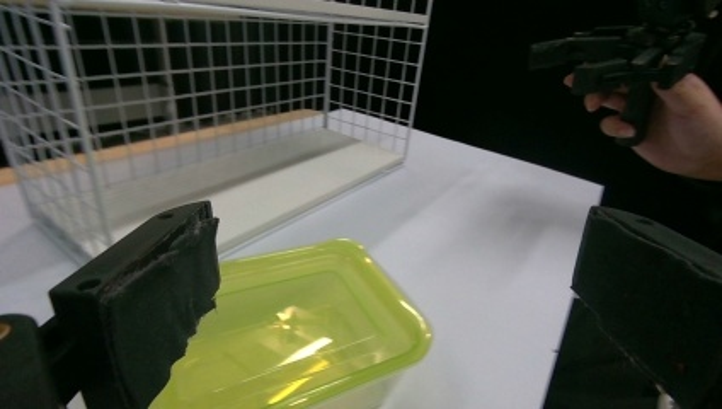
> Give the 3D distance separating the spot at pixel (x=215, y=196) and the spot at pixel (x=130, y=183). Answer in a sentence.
The real-world distance between the spot at pixel (x=215, y=196) and the spot at pixel (x=130, y=183) is approximately 3.6 inches.
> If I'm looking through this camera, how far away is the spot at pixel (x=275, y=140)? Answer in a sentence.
Relative to the camera, the spot at pixel (x=275, y=140) sits at a depth of 21.1 inches.
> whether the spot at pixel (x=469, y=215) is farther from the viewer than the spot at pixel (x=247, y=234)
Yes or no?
yes
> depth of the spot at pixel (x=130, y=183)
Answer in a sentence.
The camera is separated from the spot at pixel (x=130, y=183) by 15.0 inches.
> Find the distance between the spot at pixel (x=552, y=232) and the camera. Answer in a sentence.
The distance from the camera to the spot at pixel (x=552, y=232) is 16.4 inches.
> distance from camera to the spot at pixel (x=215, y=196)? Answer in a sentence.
The image puts the spot at pixel (x=215, y=196) at a depth of 14.8 inches.
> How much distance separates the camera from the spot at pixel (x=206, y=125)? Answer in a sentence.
Relative to the camera, the spot at pixel (x=206, y=125) sits at a depth of 22.7 inches.
